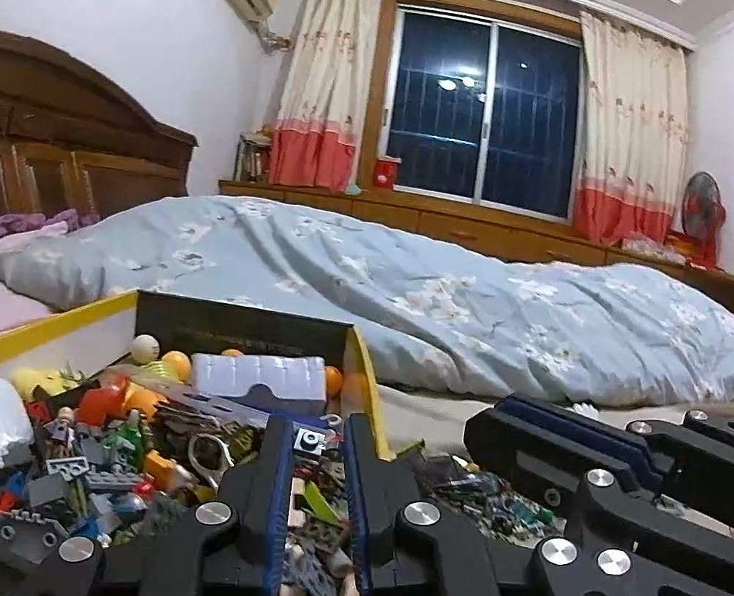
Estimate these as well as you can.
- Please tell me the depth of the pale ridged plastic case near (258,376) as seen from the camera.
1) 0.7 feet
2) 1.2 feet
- 2)
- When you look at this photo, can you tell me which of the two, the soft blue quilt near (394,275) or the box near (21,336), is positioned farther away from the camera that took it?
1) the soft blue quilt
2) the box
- 1)
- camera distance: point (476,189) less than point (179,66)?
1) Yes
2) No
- 2)
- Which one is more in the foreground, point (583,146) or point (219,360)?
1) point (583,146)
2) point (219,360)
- 2)
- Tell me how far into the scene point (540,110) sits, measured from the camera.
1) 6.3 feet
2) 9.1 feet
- 2)
